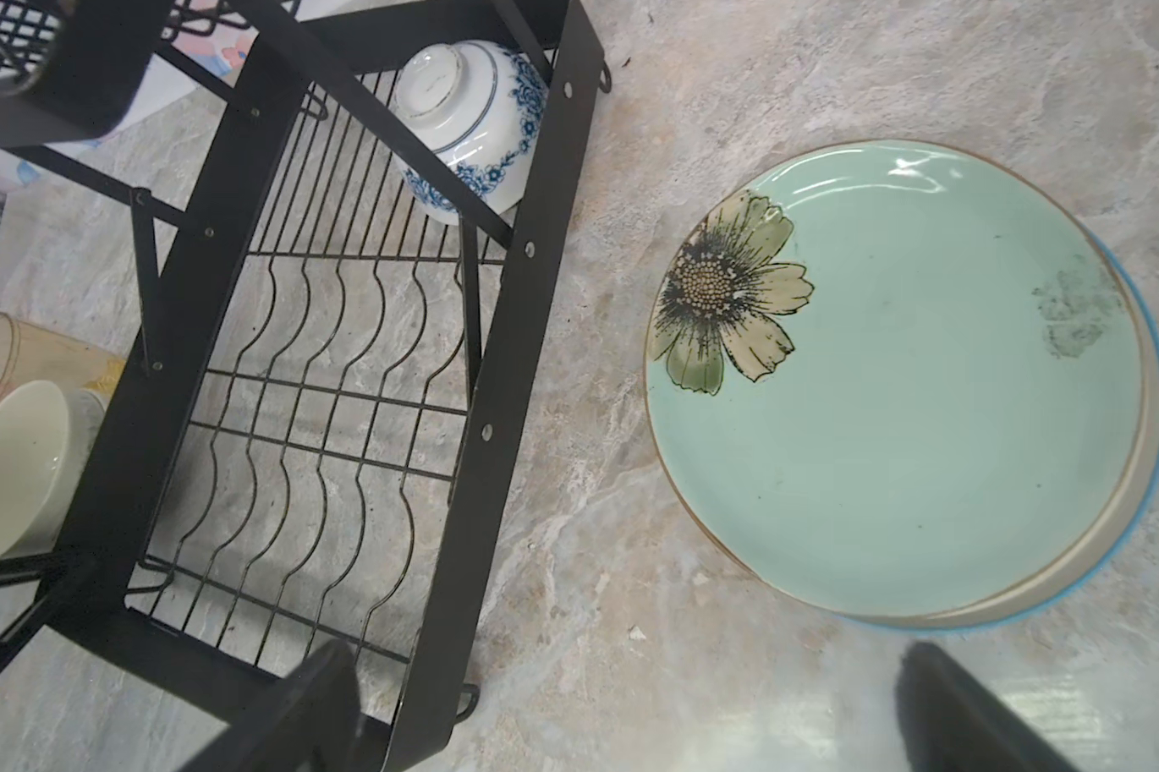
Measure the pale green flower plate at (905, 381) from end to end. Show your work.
Real size ≈ 19.5 cm
Edge pixels: (751, 570), (1057, 206)
Size in pixels = √((1057 − 751)² + (570 − 206)²) = 476 px
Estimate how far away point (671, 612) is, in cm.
29.0
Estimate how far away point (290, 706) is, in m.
0.078
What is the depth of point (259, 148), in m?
0.451
